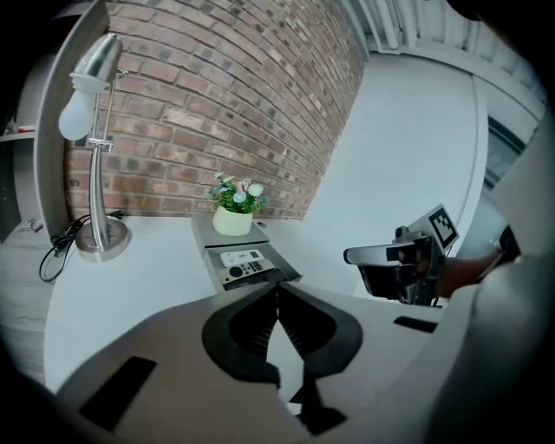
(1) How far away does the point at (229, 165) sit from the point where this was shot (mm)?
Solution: 492 mm
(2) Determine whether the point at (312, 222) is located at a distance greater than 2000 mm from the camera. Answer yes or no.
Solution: no
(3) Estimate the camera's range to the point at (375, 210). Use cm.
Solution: 79.7 cm
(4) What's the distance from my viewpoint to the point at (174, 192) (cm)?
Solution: 39.8 cm
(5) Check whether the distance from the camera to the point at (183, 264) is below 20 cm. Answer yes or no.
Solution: no
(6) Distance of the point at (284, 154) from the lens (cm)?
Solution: 65.2 cm
